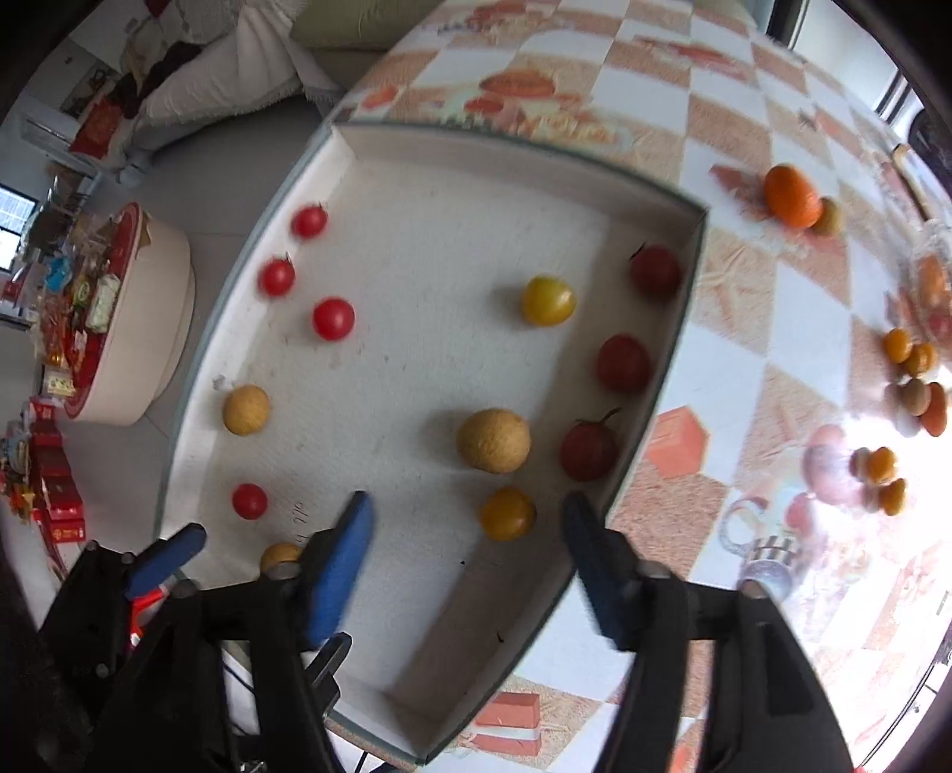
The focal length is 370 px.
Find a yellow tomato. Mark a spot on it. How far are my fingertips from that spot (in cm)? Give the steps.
Where the fingertips would meet: pixel (470, 506), depth ~ 12.9 cm
Yellow tomato: pixel (548, 300), depth ~ 13.9 cm
Forward = object depth - fingertip depth = 13.9 - 12.9 = 1.0 cm
Right of the fingertips ~ 3.1 cm
Down from the fingertips ~ -7.8 cm
Total distance = sqrt(forward**2 + right**2 + down**2) = sqrt(1.0**2 + 3.1**2 + (-7.8)**2) = 8.5 cm
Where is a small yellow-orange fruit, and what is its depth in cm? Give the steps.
Position in the image: (508, 512)
Edges: (481, 527), (532, 502)
Apparent span = sqrt((532 - 481)**2 + (527 - 502)**2) = 57 px
True span ~ 2.3 cm
Depth = focal length * true span / apparent span = 370 * 2.3 / 57 = 14.9 cm
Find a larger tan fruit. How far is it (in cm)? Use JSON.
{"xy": [493, 440], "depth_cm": 13.2}
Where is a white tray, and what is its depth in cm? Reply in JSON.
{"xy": [517, 158], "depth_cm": 14.7}
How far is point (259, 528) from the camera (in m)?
0.176
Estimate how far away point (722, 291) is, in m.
0.142
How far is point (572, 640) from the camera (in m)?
0.142
